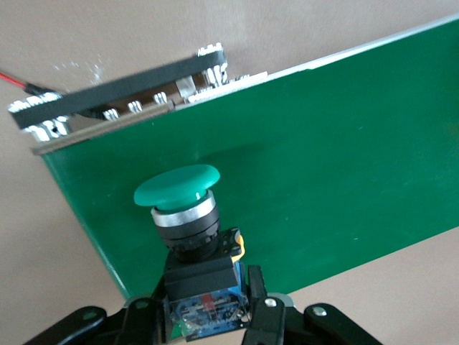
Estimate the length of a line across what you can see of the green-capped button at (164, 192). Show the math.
Physical span ≈ 3.8 cm
Endpoints: (134, 200), (218, 179)
Span in pixels = √((218 - 134)² + (200 - 179)²) = 87 px
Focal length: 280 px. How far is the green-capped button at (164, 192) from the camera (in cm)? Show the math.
Depth = focal length · physical span / span in pixels = 280 · 3.8 / 87 = 12.2 cm
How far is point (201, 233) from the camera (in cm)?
11.6
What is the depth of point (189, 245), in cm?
11.6
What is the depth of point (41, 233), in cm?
22.8
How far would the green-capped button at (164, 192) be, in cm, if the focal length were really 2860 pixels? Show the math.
Depth = focal length · physical span / span in pixels = 2860 · 3.8 / 87 = 124.9 cm
